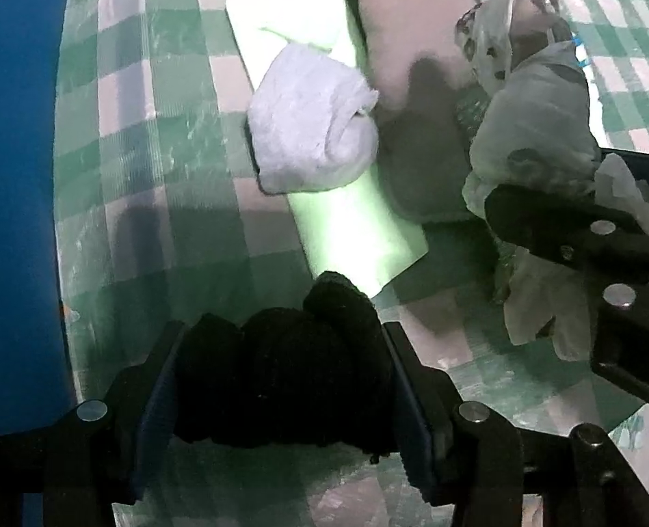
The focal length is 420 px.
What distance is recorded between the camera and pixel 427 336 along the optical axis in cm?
18.6

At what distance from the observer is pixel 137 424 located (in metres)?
0.072

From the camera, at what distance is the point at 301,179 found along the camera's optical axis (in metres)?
0.164

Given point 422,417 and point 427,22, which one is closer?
point 422,417

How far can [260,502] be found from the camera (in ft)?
0.489

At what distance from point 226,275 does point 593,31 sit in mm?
356

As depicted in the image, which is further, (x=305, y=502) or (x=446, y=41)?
(x=446, y=41)

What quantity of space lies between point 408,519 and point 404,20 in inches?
8.86

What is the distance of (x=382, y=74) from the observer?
0.181 m

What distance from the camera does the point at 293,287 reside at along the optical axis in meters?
0.174

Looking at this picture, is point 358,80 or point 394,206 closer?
point 358,80

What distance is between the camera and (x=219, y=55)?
0.186 m

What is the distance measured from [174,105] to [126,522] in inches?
7.49

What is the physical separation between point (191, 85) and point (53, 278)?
110 mm

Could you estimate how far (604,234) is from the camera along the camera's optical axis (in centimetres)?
8.5

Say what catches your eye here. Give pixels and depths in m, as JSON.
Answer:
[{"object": "pale green cloth", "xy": [351, 225], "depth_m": 0.186}, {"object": "black rolled sock", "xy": [283, 374], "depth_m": 0.098}, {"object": "light grey rolled sock", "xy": [312, 122], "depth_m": 0.153}, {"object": "round green-checked table", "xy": [172, 115], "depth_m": 0.171}]

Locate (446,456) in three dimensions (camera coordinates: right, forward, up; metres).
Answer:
(0.024, 0.073, -0.037)

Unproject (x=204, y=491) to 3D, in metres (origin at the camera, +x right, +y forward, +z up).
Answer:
(-0.046, 0.147, -0.093)
